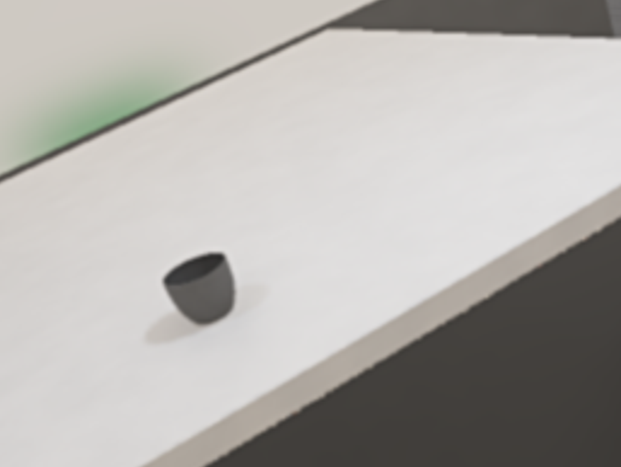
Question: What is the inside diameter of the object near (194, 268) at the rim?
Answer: 5.8 centimeters

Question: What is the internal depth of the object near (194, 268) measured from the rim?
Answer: 4.1 centimeters

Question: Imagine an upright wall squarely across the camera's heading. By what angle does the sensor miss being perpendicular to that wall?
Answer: 69°

